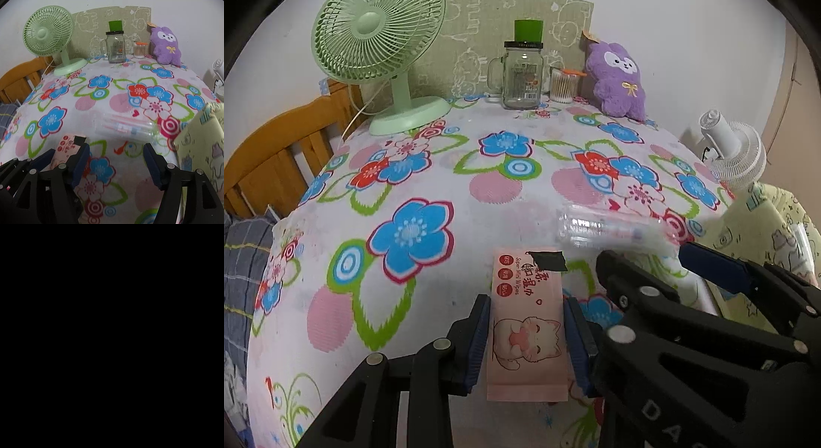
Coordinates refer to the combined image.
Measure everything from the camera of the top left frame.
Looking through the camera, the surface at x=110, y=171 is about 13.7 cm away.
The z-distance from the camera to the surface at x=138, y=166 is 13.7 cm.
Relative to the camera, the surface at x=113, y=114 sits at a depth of 21.2 cm.
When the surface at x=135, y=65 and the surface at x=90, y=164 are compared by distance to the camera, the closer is the surface at x=90, y=164.
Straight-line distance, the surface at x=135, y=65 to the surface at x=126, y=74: 9.4 cm.
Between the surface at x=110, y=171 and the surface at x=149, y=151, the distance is 7.8 cm.
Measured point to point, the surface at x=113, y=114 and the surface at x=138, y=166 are 11.1 cm apart.
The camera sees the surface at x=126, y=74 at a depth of 33.2 cm.
